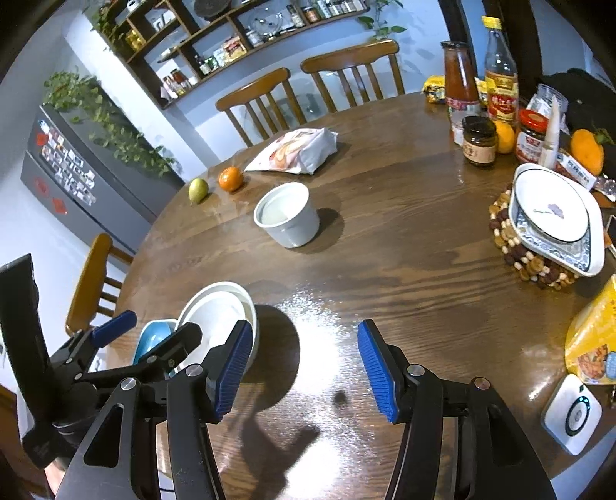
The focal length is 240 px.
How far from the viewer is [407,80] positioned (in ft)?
3.33

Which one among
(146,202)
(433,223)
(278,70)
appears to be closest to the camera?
(433,223)

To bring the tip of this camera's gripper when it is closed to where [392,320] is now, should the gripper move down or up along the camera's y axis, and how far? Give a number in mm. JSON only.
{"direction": "down", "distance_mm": 25}

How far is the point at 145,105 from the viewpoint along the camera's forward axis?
0.95m

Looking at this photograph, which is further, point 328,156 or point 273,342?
point 328,156

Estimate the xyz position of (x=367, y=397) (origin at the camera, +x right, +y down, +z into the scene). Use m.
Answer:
(0.062, 0.135, 0.205)

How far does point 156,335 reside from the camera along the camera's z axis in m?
0.36

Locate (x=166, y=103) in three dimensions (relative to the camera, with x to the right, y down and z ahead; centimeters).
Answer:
(-85.1, -98.3, 102.4)

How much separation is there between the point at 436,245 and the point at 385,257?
6.7 centimetres

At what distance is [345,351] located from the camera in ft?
0.79

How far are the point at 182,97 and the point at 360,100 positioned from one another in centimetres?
104.2

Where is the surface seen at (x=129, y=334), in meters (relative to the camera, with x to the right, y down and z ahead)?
(-0.421, 0.169, 0.436)

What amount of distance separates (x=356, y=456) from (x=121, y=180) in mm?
1571

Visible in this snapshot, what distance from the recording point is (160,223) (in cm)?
68.2

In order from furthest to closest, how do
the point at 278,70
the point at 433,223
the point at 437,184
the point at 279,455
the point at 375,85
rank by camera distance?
the point at 278,70, the point at 375,85, the point at 437,184, the point at 433,223, the point at 279,455

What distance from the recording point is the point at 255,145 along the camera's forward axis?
2.146 ft

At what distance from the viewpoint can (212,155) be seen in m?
1.49

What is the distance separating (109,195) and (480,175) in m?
1.62

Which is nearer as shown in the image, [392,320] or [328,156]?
[392,320]

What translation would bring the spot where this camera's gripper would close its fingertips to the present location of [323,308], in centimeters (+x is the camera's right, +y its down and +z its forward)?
(2.0, 1.8, 15.2)

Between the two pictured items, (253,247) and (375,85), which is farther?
(375,85)

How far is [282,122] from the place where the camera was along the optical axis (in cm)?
113.1

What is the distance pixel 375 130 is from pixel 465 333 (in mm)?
441

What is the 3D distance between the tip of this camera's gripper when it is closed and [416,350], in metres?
0.15

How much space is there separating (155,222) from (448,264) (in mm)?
856

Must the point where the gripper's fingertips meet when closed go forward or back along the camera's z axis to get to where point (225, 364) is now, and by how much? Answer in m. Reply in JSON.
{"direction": "back", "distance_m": 0.045}

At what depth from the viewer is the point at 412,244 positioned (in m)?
0.28
